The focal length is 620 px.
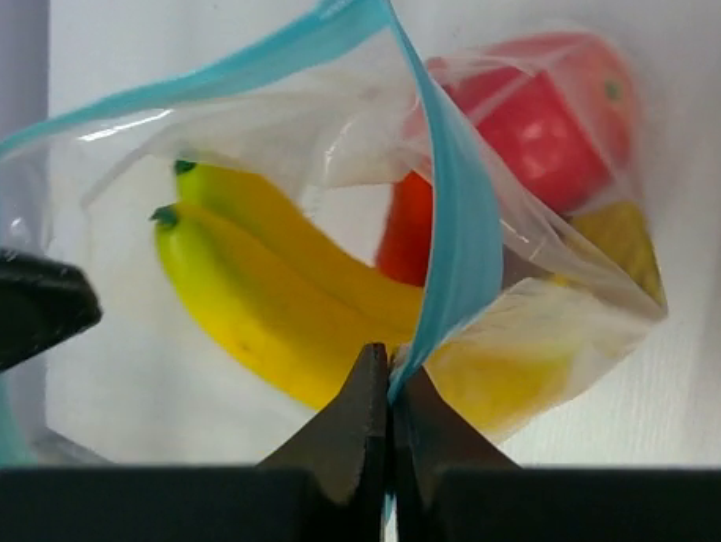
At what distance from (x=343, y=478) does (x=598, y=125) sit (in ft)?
0.93

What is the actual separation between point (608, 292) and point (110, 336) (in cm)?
47.1

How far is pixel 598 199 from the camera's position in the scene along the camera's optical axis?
31.4cm

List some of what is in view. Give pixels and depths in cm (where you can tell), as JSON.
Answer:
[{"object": "zipper", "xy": [454, 233]}, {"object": "red round fruit", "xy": [540, 133], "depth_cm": 31.1}]

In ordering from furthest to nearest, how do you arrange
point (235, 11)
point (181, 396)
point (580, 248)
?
point (181, 396) > point (235, 11) > point (580, 248)

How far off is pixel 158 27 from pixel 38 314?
1.450ft

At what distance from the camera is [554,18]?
33.4 centimetres

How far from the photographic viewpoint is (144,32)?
54.2 cm

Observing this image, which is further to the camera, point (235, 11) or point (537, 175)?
point (235, 11)

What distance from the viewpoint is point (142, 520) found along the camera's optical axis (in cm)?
3.3

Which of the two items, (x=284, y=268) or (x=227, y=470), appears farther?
(x=284, y=268)

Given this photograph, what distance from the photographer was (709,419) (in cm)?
30.1

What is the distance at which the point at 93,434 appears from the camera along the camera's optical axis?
2.077 feet

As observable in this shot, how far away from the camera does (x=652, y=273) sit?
1.009 ft

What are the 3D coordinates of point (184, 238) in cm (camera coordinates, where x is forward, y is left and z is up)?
(18.1, 5.0, 0.9)

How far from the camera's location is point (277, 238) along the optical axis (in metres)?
0.20

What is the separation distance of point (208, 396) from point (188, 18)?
0.31 metres

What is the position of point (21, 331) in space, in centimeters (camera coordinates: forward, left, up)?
(15.4, 8.3, -1.5)
